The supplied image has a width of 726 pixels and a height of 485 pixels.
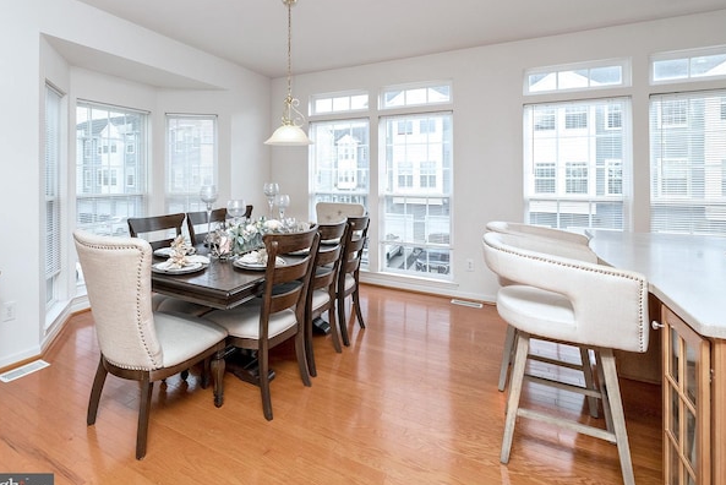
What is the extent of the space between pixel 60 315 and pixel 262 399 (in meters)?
2.55

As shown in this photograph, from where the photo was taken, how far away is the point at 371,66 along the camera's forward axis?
4.81m

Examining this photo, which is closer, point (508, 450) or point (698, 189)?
point (508, 450)

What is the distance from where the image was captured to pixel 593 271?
1.43 m

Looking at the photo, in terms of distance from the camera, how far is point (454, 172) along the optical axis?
177 inches

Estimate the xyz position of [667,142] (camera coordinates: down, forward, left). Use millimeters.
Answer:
(-926, 3646, -2829)

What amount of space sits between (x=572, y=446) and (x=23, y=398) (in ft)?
10.1

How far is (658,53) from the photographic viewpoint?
142 inches

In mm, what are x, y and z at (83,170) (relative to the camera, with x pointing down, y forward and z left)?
(-728, 3967, 2840)

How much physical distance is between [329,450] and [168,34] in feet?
13.4

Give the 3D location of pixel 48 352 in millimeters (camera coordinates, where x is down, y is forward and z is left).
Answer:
(847, 3024, 2433)

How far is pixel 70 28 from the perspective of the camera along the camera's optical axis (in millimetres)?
3118

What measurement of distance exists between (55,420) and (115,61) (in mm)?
3135

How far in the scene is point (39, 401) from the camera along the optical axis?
231 centimetres

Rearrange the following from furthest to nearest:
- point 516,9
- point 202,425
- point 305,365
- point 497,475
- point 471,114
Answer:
point 471,114, point 516,9, point 305,365, point 202,425, point 497,475

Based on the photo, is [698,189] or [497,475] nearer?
[497,475]

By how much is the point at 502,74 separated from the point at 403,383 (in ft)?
11.1

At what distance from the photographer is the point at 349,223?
2.97 meters

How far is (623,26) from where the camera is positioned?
3.68 meters

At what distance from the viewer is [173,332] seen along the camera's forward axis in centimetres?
203

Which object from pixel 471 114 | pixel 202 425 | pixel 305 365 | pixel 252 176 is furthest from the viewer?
pixel 252 176

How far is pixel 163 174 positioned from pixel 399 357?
3573 millimetres

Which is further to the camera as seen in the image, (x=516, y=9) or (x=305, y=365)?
(x=516, y=9)
